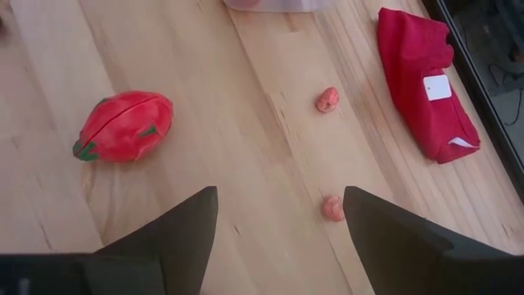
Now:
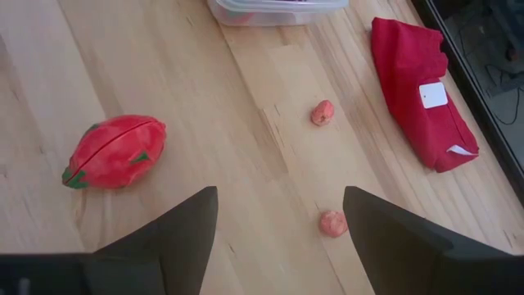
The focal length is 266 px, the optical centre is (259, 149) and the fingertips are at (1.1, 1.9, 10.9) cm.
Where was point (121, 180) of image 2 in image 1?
[130, 154]
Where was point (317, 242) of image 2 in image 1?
[319, 226]
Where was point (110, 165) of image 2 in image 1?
[119, 138]
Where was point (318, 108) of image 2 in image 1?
[323, 95]
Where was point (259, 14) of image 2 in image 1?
[267, 0]
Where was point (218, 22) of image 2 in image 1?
[226, 6]
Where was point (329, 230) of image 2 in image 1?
[331, 214]
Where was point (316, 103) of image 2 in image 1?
[321, 90]
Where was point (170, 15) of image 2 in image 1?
out of view
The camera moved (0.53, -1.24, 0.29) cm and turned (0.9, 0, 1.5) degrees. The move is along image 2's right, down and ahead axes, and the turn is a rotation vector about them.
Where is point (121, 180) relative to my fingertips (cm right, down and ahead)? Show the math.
Same point in image 1: (130, 154)
Lens distortion: small
Corrected for the turn = (130, 154) rotated by (-0.9, 0, -1.5) degrees = (130, 162)
Parallax in y = 162 - 180 = -18 px
Pixels from centre = 162 - 149 = 13 px
Depth = (focal length · move down - pixels from centre · move ahead) / parallax = (266 · (-1.24) - 13 · 0.29) / (-18) = (-329.84 - 3.77) / (-18) = -333.61 / (-18) = 18.5 cm
Right of the camera = (x - centre x) · depth / focal length = (121 - 259) · 18.5 / 266 = -9.6 cm
Down from the camera = (y - centre y) · depth / focal length = (180 - 149) · 18.5 / 266 = 2.2 cm
From the fingertips = (right, down, depth) - fingertips = (-9.6, 2.2, 18.5) - (1.1, 1.9, 10.9) = (-10.7, 0.3, 7.6) cm
Would the fingertips close on that exact spot? no
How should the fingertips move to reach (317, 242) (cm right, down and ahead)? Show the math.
Same point in image 1: (319, 226)
Lens distortion: small
Corrected for the turn = (319, 226) rotated by (-0.9, 0, -1.5) degrees = (321, 229)
Parallax in y = 229 - 242 = -13 px
Pixels from centre = 229 - 149 = 80 px
Depth = (focal length · move down - pixels from centre · move ahead) / parallax = (266 · (-1.24) - 80 · 0.29) / (-13) = (-329.84 - 23.2) / (-13) = -353.04 / (-13) = 27.2 cm
Right of the camera = (x - centre x) · depth / focal length = (317 - 259) · 27.2 / 266 = 5.9 cm
Down from the camera = (y - centre y) · depth / focal length = (242 - 149) · 27.2 / 266 = 9.5 cm
From the fingertips = (right, down, depth) - fingertips = (5.9, 9.5, 27.2) - (1.1, 1.9, 10.9) = (4.8, 7.6, 16.3) cm
Would the fingertips close on that exact spot? no
